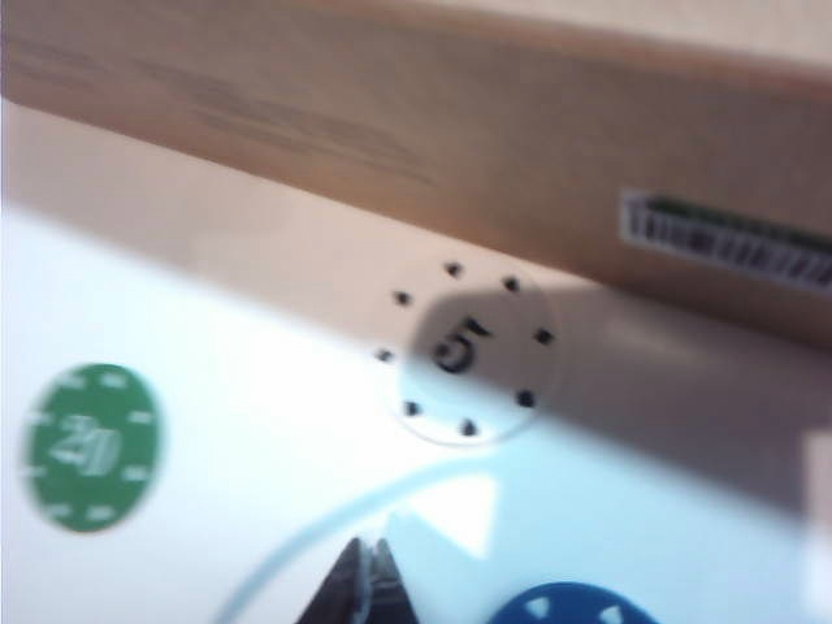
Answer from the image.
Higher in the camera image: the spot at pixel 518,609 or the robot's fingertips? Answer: The robot's fingertips are higher in the camera image.
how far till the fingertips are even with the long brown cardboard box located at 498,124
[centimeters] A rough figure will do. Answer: The long brown cardboard box located at 498,124: 1cm.
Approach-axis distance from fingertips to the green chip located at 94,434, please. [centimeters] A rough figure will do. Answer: It's 4cm.
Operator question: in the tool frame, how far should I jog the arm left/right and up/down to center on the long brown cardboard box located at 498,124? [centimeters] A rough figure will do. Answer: It's 2cm right and 6cm up in the gripper's frame.
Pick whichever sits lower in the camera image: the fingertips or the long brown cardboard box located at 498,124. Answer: The fingertips are lower in the camera image.
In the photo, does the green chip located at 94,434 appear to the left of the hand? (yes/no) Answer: yes
